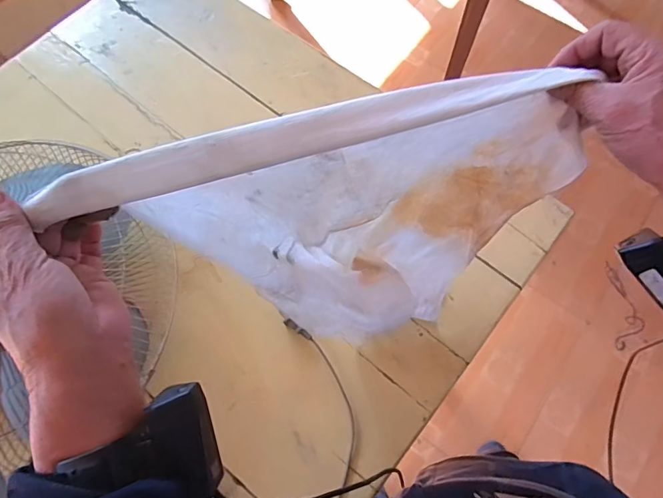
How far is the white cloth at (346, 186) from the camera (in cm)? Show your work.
Edges: (21, 209), (601, 73)
Actual size ≈ 59.0 cm
Apparent size = √((601 - 21)² + (209 - 73)²) = 596 px
Focal length ≈ 460 px
Distance from the camera = focal length · actual size / apparent size = 460 · 59.0 / 596 = 45.5 cm
